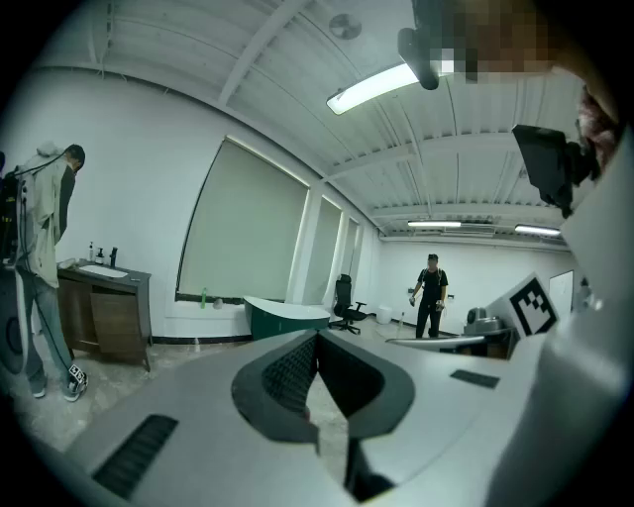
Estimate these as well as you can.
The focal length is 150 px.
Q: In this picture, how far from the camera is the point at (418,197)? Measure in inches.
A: About 100.7 inches from the camera.
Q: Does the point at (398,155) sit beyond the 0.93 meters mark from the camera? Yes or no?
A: yes
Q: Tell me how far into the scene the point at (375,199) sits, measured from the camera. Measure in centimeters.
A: Looks like 311.0 centimeters.
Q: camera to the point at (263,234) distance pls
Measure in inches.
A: I'd say 81.2 inches.
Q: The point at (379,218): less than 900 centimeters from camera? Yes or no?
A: yes
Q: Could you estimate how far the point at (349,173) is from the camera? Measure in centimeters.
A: 220.6 centimeters.
